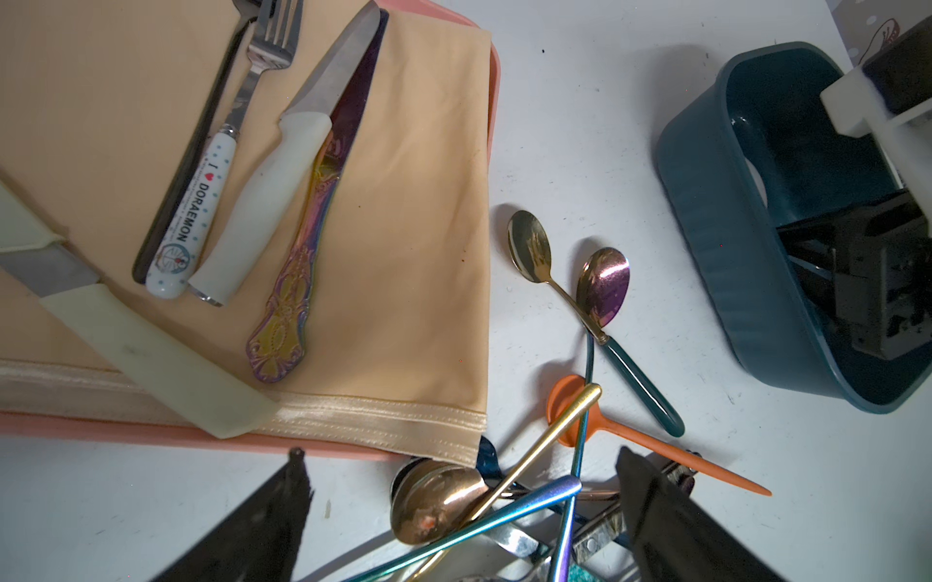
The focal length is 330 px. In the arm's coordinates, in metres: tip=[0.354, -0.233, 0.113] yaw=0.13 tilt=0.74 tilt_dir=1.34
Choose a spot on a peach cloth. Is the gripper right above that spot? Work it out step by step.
Peach cloth: at (413, 201)
Going straight down, the gripper lands at: (417, 422)
Gap right in the image ≈ -0.005 m
Gap up in the image ≈ 0.119 m
Image right, in the arm's axes = (cos(yaw), sin(yaw)) = (cos(0.13), sin(0.13)) = (0.992, 0.130)
Image up, in the arm's axes = (-sin(yaw), cos(yaw)) = (-0.130, 0.992)
Move = gap right × image right + gap up × image up = -0.005 × (0.992, 0.130) + 0.119 × (-0.130, 0.992) = (-0.020, 0.117) m
Goal = tip + move = (0.354, -0.233) + (-0.020, 0.117) = (0.334, -0.116) m
Length of the move = √((-0.020)² + 0.117²) = 0.119 m
Lined up (within 0.02 m)? 0.119 ≥ 0.02, so no
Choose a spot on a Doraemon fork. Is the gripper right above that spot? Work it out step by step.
Doraemon fork: at (211, 176)
Going straight down, the gripper lands at: (417, 422)
Gap right in the image ≈ -0.107 m
Gap up in the image ≈ 0.114 m
Image right, in the arm's axes = (cos(yaw), sin(yaw)) = (cos(0.13), sin(0.13)) = (0.992, 0.130)
Image up, in the arm's axes = (-sin(yaw), cos(yaw)) = (-0.130, 0.992)
Move = gap right × image right + gap up × image up = -0.107 × (0.992, 0.130) + 0.114 × (-0.130, 0.992) = (-0.121, 0.099) m
Goal = tip + move = (0.354, -0.233) + (-0.121, 0.099) = (0.233, -0.134) m
Length of the move = √((-0.121)² + 0.099²) = 0.156 m
Lined up (within 0.02 m)? 0.156 ≥ 0.02, so no
